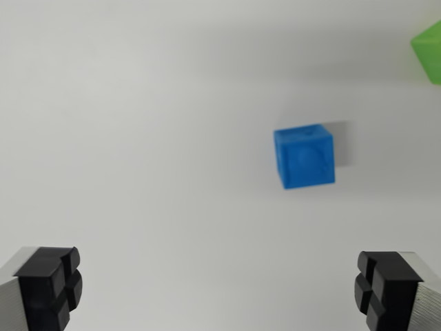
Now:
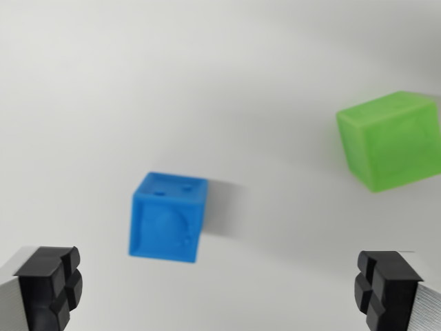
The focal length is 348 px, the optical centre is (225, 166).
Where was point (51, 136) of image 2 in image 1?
[199, 125]
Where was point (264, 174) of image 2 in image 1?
[363, 106]
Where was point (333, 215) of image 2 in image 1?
[426, 123]
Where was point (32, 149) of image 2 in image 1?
[188, 139]
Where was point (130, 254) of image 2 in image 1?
[286, 187]
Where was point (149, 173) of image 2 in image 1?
[275, 131]
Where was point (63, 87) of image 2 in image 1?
[201, 86]
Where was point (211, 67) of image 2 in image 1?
[305, 37]
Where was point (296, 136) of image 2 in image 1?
[382, 69]
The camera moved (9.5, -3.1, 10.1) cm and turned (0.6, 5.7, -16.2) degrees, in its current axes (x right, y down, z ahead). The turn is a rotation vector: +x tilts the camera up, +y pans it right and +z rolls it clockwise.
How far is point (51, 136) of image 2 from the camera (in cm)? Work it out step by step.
Match in image 1: (199, 125)
Lens distortion: small
Corrected for the turn = (199, 125) rotated by (-0.6, -5.7, 16.2) degrees = (176, 118)
Disparity in x = 176 - 51 = 125 px
Pixels from centre = 176 - 225 = -49 px
Depth = (focal length * move right - pixels from centre * move ahead) / disparity = (348 * 9.5 - (-49) * 10.1) / 125 = (3306 - (-494.9)) / 125 = 3800.9 / 125 = 30.4 cm
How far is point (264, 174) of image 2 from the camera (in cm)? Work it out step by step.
Match in image 1: (363, 106)
Lens distortion: small
Corrected for the turn = (363, 106) rotated by (-0.6, -5.7, 16.2) degrees = (335, 146)
Disparity in x = 335 - 264 = 71 px
Pixels from centre = 335 - 225 = 110 px
Depth = (focal length * move right - pixels from centre * move ahead) / disparity = (348 * 9.5 - 110 * 10.1) / 71 = (3306 - 1111) / 71 = 2195 / 71 = 30.9 cm
